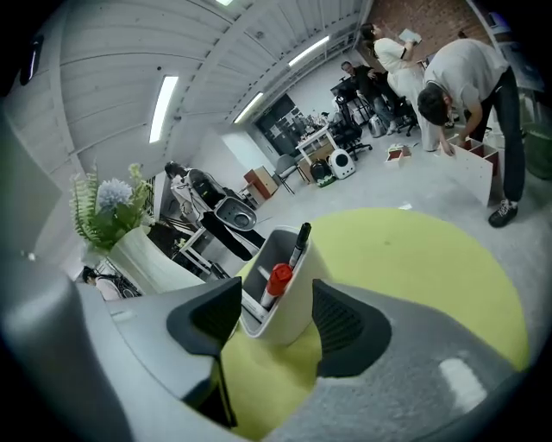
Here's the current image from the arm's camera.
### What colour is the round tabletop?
Yellow-green

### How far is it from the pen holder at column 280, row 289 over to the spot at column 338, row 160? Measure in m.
1.97 m

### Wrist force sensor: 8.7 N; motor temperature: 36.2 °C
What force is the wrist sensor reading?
The wrist force sensor reads 8.7 N.

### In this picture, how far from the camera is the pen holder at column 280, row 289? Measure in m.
0.11 m

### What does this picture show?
A robot gripper is at a round table with a container of pens and a vase of flowers, while several people work in the room behind.

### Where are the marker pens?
The marker pens are in the light-coloured container between the gripper's jaws.

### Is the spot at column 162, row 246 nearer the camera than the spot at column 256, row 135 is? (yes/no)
yes

